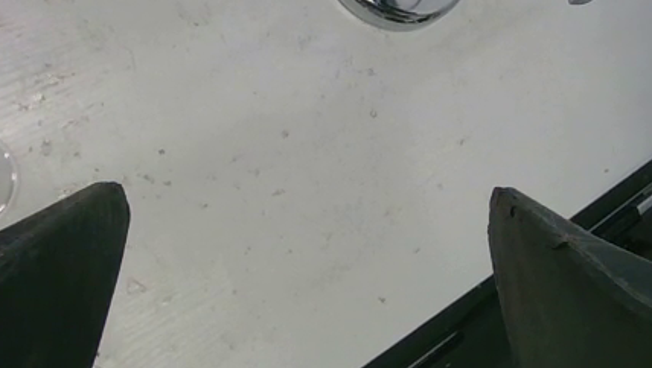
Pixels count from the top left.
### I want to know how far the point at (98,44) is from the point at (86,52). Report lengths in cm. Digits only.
1.0

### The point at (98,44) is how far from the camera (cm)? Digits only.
44.8

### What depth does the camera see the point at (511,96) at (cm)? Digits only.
59.6

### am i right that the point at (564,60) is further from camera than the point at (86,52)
Yes.

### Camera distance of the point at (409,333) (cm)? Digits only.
55.5

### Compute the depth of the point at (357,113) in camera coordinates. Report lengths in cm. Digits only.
53.2

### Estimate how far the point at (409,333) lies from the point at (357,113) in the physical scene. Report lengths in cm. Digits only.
18.7

